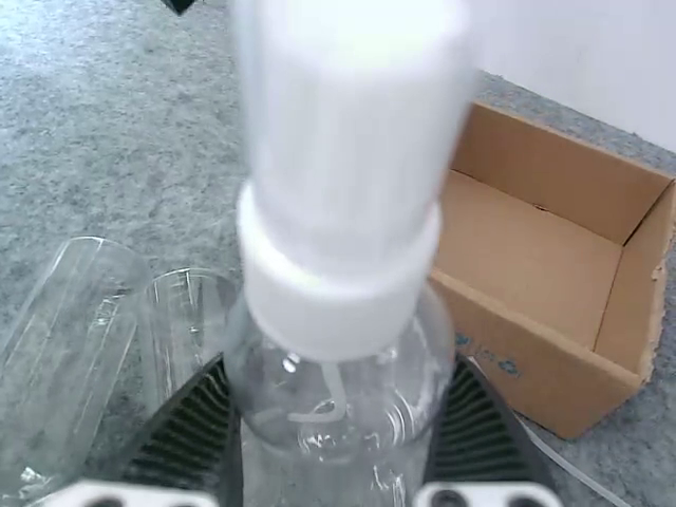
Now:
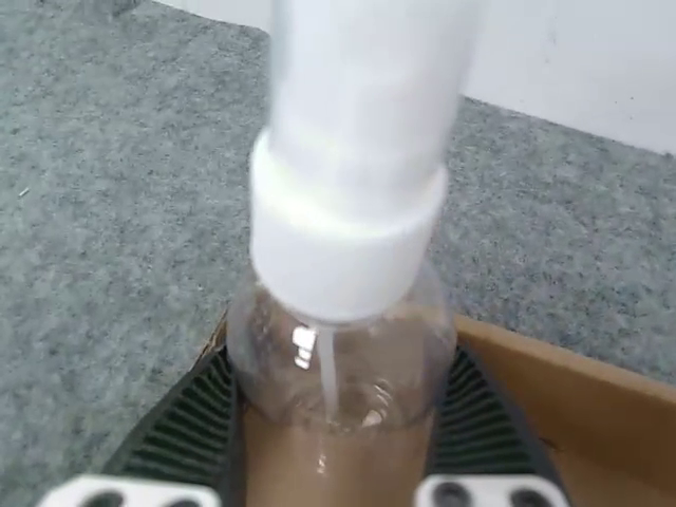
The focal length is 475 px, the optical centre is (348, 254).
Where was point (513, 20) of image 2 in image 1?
[564, 31]
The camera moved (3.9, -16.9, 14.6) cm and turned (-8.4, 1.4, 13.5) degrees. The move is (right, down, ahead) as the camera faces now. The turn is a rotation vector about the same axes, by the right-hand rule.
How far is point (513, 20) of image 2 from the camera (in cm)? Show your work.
Match in image 1: (564, 31)
Lens distortion: small
Corrected for the turn = (564, 31) rotated by (8.4, -1.4, -13.5) degrees = (499, -106)
Parallax in y = -106 − 20 = -126 px
Pixels from centre = -106 − 254 = -360 px
Depth = (focal length × move down − pixels from centre × move ahead) ÷ parallax = (475 × (-16.9) − (-360) × 14.6) ÷ (-126) = (-8027.5 − (-5256)) ÷ (-126) = -2771.5 ÷ (-126) = 22.0 cm
